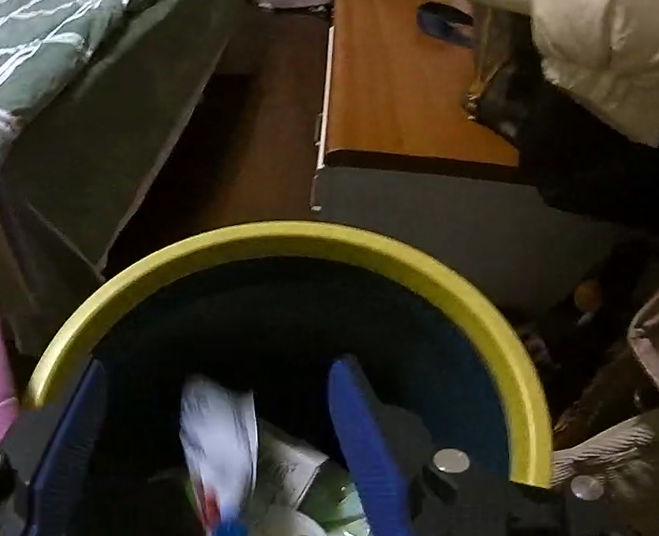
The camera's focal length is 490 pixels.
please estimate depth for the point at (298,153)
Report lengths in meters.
About 1.577 metres
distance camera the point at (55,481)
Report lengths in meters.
About 0.065 metres
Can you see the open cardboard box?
No
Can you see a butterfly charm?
No
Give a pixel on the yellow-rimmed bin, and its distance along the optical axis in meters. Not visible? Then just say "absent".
(521,361), 0.211 metres
